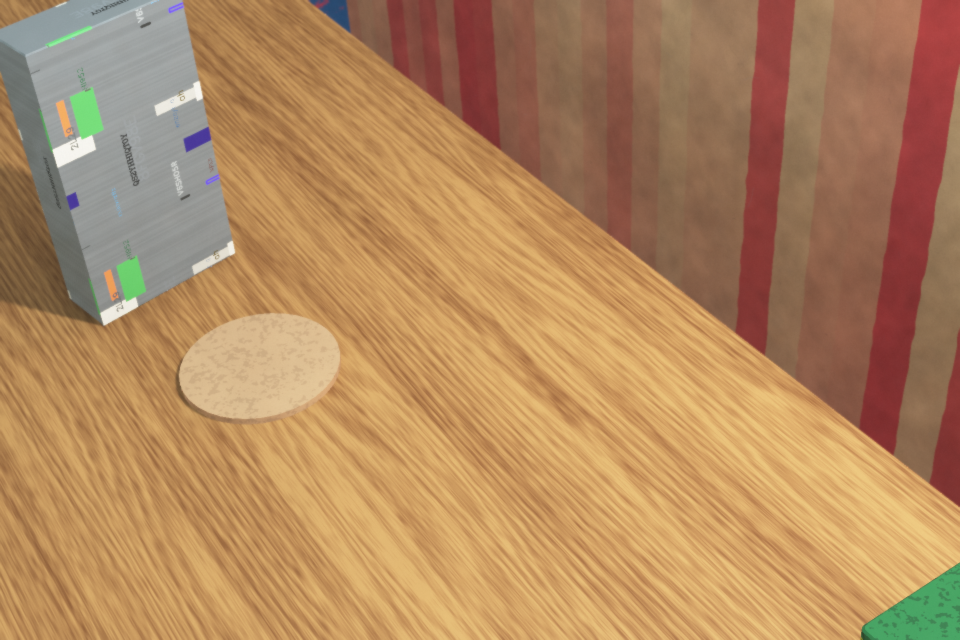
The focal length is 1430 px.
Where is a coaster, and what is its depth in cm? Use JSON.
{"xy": [260, 368], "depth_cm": 78.2}
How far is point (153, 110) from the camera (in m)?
0.79
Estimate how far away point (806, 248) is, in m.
1.10
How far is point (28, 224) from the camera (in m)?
0.91
